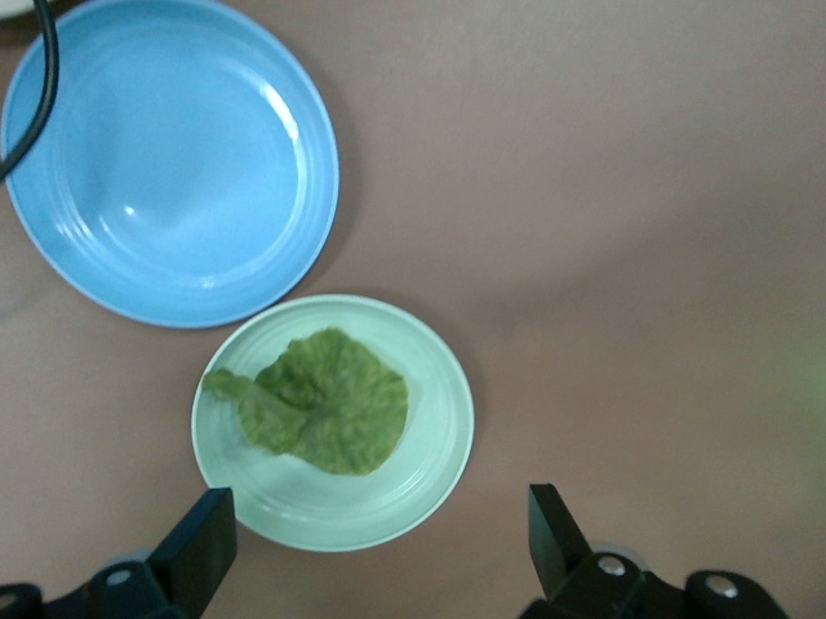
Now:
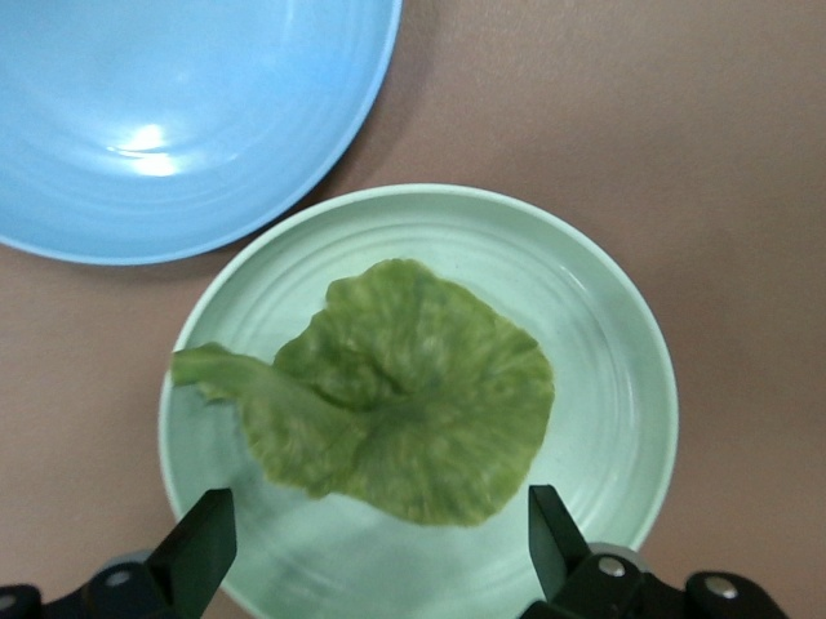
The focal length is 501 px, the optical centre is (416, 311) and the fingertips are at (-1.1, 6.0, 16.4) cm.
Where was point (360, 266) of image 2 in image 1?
[308, 329]
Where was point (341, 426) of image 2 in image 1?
[292, 416]
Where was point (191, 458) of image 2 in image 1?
[206, 429]
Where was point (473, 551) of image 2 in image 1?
[363, 490]
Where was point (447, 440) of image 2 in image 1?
[351, 427]
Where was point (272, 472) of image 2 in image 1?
[252, 439]
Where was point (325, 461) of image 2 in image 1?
[282, 434]
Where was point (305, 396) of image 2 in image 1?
[274, 400]
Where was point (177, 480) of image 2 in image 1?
[198, 442]
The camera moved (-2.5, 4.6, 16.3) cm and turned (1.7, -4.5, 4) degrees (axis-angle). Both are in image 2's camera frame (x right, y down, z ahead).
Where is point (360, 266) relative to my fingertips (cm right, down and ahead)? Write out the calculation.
In image 1: (308, 329)
Lens distortion: small
Corrected for the turn = (308, 329) rotated by (-1.7, 4.5, -4) degrees = (350, 350)
Shift in y = 350 − 266 = 84 px
Pixels from centre = 350 − 311 = 39 px
Depth = (focal length × move down − pixels from centre × move ahead) ÷ shift = (501 × 4.6 − 39 × 16.3) ÷ 84 = (2304.6 − 635.7) ÷ 84 = 1668.9 ÷ 84 = 19.9 cm
Right of the camera = (x − centre x) × depth ÷ focal length = (360 − 416) × 19.9 ÷ 501 = -2.2 cm
Down from the camera = (y − centre y) × depth ÷ focal length = (266 − 311) × 19.9 ÷ 501 = -1.8 cm
Offset = (right, down, depth) − fingertips = (-2.2, -1.8, 19.9) − (-1.1, 6.0, 16.4) = (-1.1, -7.8, 3.5) cm
Between the fingers? no
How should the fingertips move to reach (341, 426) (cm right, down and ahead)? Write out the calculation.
In image 1: (292, 416)
Lens distortion: small, but the point shifts too little to triangulate reliably
Depth ≈ 18.5 cm
Right of the camera = (x − centre x) × depth ÷ focal length = (341 − 416) × 18.5 ÷ 501 = -2.8 cm
Down from the camera = (y − centre y) × depth ÷ focal length = (426 − 311) × 18.5 ÷ 501 = 4.2 cm
Offset = (right, down, depth) − fingertips = (-2.8, 4.2, 18.5) − (-1.1, 6.0, 16.4) = (-1.7, -1.8, 2.1) cm
Between the fingers? no
